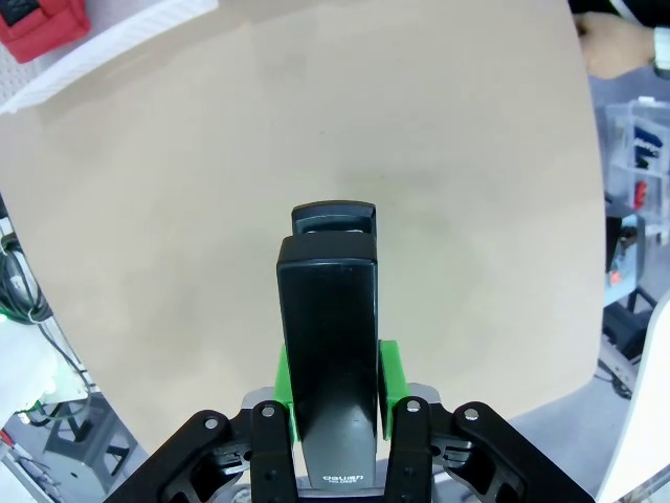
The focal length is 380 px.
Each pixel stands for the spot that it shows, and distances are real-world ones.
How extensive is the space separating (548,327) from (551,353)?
4.1 centimetres

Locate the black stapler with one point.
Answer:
[327,336]

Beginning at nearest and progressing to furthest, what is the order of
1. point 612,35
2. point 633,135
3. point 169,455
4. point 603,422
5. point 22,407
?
point 169,455 → point 612,35 → point 22,407 → point 633,135 → point 603,422

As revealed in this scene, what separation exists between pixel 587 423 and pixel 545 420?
0.38m

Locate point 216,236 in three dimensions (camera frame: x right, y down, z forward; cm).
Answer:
(-10.3, -1.9, 31.7)

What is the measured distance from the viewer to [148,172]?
29.3cm

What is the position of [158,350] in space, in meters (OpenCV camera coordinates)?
(-0.184, 0.095, 0.358)

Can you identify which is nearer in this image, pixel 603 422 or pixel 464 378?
pixel 464 378

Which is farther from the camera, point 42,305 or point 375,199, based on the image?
point 42,305

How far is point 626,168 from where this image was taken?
1.14 m

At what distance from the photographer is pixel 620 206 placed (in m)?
0.87

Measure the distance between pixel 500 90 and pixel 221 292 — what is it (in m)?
0.30

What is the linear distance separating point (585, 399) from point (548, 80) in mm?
2024

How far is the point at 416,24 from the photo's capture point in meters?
0.26

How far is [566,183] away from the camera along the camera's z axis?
1.019 feet

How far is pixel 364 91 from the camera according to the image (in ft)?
0.92

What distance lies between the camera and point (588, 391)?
162.5 centimetres

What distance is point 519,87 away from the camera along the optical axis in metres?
0.28
